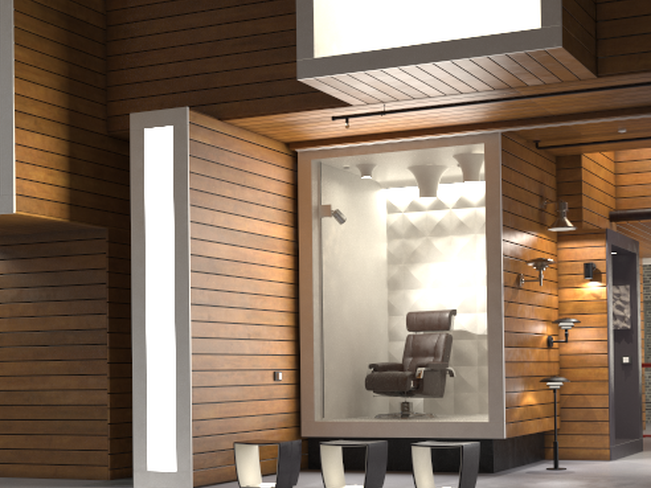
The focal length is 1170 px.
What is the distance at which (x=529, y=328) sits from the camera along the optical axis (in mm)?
10789

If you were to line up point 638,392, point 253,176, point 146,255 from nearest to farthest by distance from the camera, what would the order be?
point 146,255 → point 253,176 → point 638,392

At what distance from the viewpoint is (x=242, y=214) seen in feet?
33.9

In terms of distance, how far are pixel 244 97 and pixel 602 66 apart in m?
3.06

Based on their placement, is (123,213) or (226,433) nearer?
(226,433)

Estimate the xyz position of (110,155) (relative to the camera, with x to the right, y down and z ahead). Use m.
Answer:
(-1.89, -0.77, 10.70)

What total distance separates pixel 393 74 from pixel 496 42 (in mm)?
874

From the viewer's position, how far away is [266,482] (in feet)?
32.4

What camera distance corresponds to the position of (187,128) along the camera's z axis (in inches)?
381

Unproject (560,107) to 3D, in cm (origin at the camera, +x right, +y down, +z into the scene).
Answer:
(193, -112, 960)

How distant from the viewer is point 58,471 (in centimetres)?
1061

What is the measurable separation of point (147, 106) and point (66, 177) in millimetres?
961

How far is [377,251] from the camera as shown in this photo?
12.3 m

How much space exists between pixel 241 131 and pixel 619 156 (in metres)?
4.70

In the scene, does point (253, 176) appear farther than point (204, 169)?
Yes

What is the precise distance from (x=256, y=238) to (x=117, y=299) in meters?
1.36

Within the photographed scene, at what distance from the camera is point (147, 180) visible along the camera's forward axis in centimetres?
983

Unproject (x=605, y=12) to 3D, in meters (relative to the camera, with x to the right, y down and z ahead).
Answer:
(2.06, -1.70, 8.64)

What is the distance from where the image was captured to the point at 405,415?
439 inches

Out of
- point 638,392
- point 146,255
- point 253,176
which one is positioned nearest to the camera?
point 146,255

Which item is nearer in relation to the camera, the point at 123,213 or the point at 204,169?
the point at 204,169

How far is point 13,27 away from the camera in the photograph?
31.9 ft

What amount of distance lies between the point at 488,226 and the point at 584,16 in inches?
94.7
